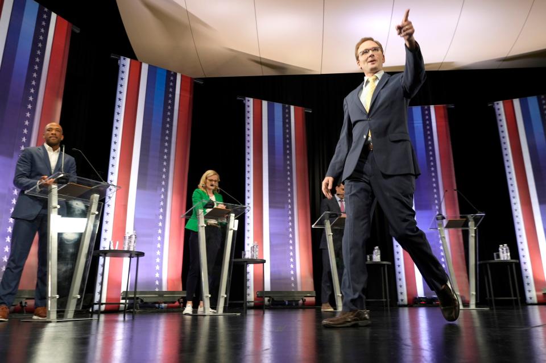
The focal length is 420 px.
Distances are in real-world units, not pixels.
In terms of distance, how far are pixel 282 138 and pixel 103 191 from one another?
3.56m

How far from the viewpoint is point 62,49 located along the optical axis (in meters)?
4.32

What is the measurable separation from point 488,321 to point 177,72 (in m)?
4.78

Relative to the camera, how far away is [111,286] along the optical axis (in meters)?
4.34

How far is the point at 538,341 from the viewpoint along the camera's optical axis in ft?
3.69

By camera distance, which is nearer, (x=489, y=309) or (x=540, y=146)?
(x=489, y=309)

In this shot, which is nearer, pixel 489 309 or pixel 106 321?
pixel 106 321

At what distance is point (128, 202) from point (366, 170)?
3.39 metres

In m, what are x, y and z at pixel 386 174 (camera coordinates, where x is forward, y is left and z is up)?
(1.88, -0.51, 0.03)

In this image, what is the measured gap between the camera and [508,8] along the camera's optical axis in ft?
16.7

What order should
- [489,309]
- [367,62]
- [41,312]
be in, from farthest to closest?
[489,309] → [41,312] → [367,62]

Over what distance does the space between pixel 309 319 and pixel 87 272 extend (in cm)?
146

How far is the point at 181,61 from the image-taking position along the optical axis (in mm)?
5500

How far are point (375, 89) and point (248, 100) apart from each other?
160 inches

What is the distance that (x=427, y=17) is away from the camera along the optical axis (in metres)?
5.18

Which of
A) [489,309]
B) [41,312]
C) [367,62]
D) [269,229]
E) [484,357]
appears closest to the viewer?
[484,357]

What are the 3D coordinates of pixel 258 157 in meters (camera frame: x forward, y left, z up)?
(5.80, 0.20, 0.34)

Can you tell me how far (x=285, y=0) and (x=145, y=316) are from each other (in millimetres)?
3818

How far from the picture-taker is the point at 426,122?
6.19 metres

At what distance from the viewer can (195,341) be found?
1.29 metres

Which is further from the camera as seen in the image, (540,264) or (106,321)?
(540,264)

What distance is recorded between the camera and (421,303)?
5371mm

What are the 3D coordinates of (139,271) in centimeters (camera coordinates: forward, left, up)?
(455, 144, -98)
